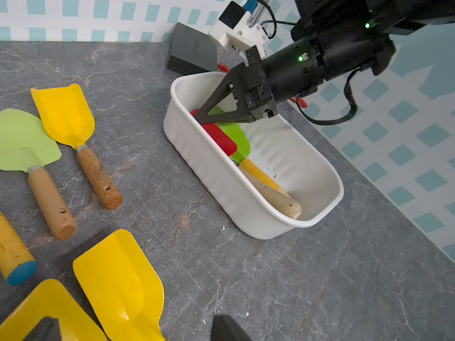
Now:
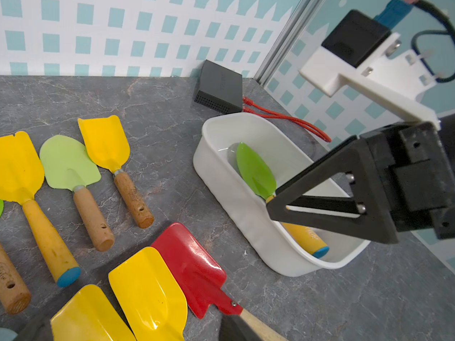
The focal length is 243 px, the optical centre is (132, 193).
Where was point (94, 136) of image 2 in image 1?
[51, 108]
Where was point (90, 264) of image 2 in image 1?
[51, 254]
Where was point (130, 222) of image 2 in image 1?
[97, 204]
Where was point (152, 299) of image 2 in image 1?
[123, 287]
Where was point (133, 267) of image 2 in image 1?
[102, 254]
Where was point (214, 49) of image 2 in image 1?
[186, 10]
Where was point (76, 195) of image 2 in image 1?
[31, 177]
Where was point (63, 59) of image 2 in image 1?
[13, 21]
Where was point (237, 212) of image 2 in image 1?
[214, 185]
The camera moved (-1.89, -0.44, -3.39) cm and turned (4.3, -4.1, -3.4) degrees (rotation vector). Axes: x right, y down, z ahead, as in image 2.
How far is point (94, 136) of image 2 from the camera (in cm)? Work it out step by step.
Match in image 1: (51, 108)
Lens distortion: small, but non-square pixels can throw off triangulation
Depth by eye ≈ 36.1 cm
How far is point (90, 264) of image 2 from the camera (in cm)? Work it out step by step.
Match in image 1: (51, 254)
Lens distortion: small, but non-square pixels can throw off triangulation
Depth by eye ≈ 27.2 cm
